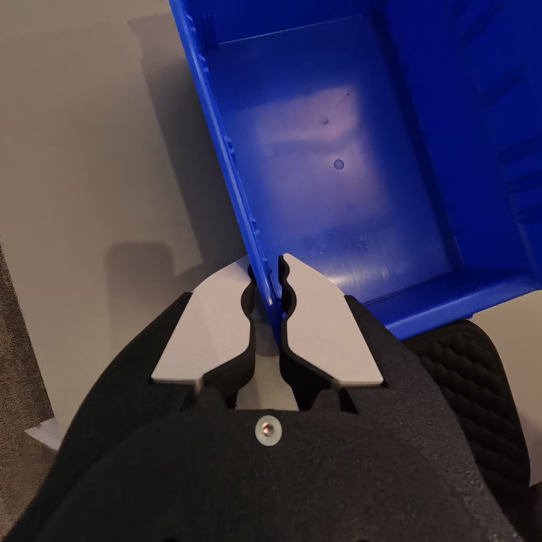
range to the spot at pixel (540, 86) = 14.3 cm
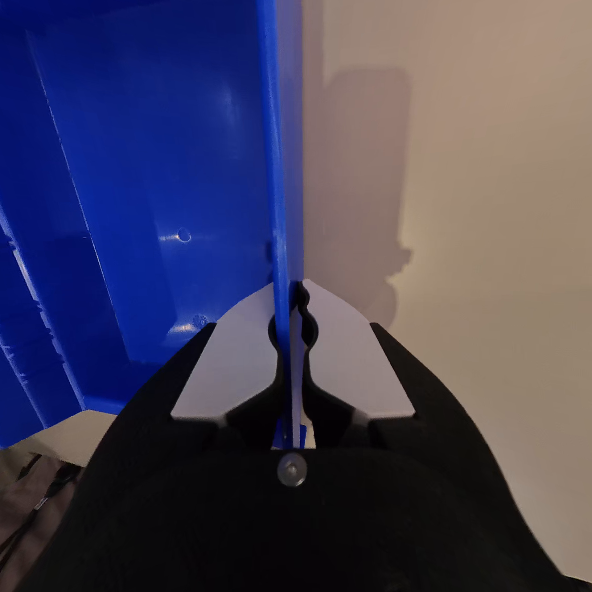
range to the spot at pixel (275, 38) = 6.8 cm
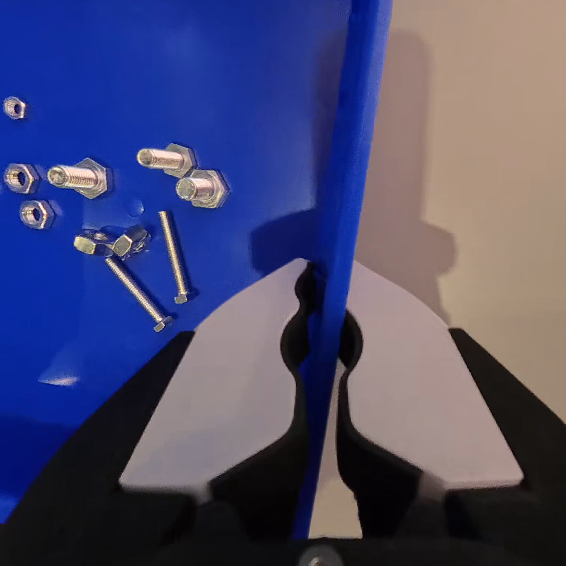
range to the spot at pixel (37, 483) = 6.9 cm
